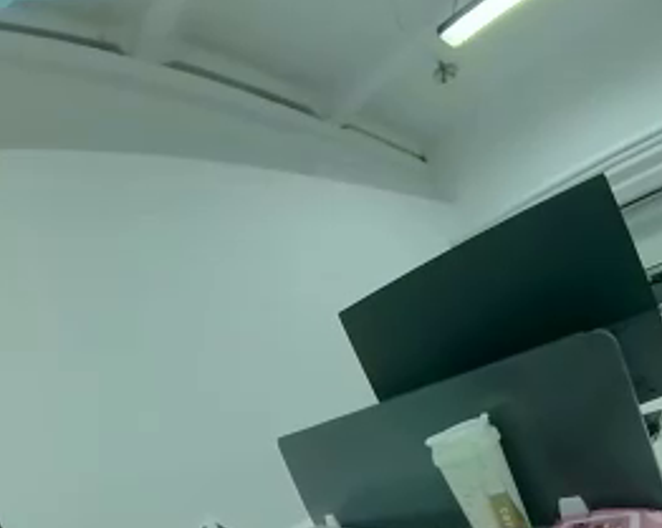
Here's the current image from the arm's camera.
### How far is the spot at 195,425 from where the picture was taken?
around 1.66 m

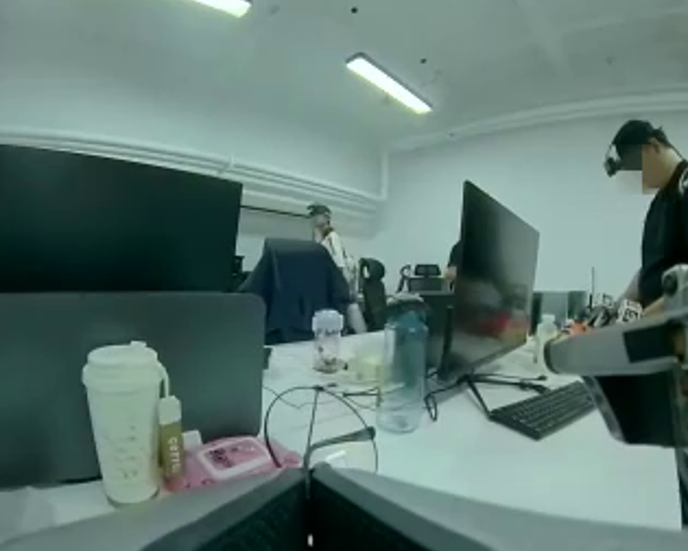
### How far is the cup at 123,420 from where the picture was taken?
around 0.27 m

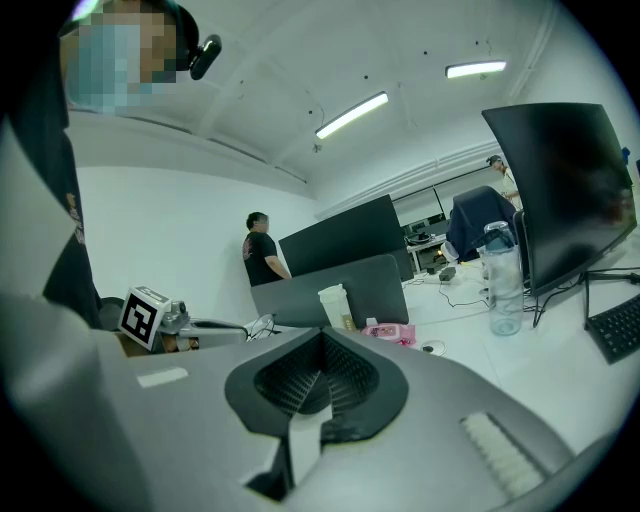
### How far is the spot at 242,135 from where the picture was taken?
around 2.14 m

